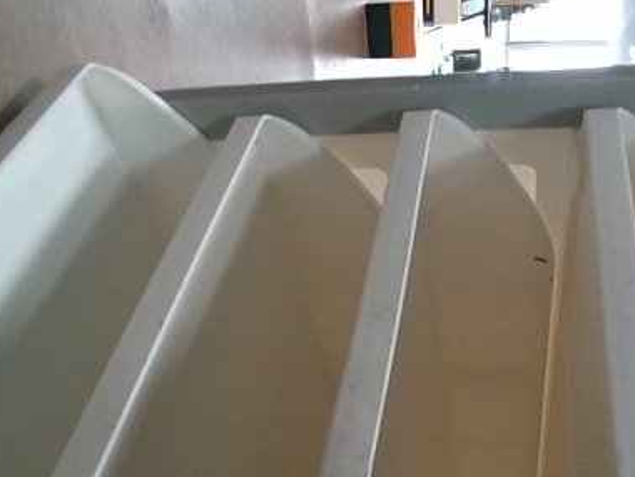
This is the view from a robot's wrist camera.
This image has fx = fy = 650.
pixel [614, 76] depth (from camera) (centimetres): 23.4
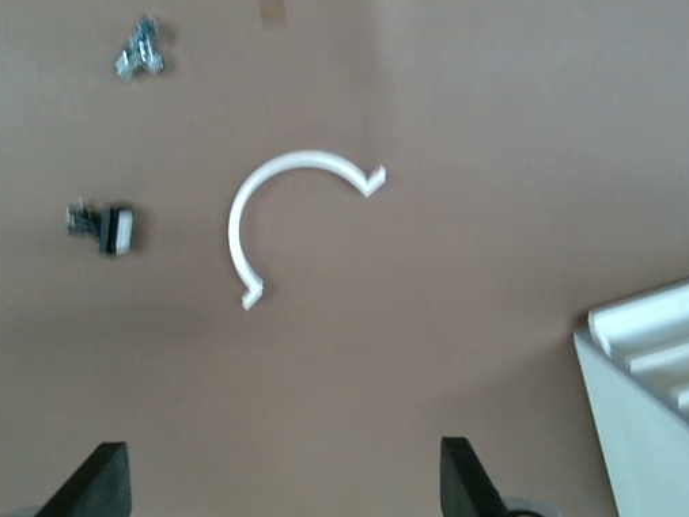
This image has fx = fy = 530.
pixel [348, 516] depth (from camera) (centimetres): 63.6
